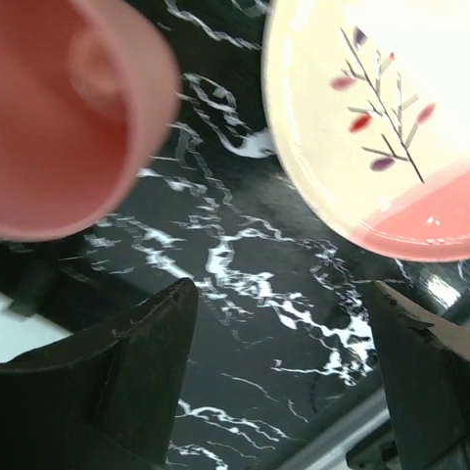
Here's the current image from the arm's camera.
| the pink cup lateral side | left |
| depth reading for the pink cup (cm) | 18.6 |
